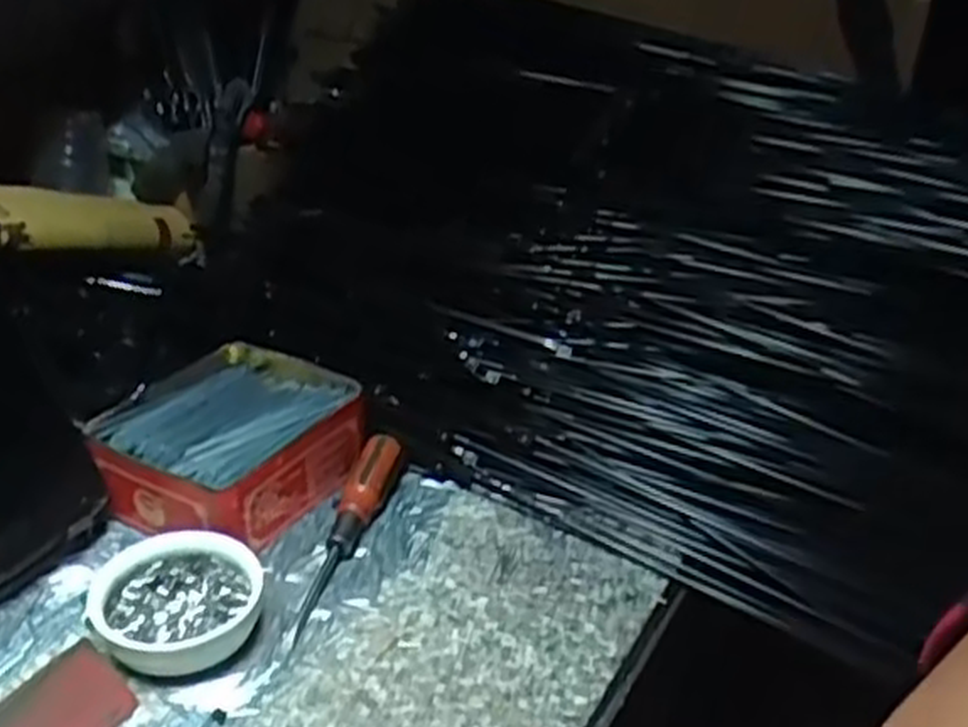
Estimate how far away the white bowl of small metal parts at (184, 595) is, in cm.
44.8
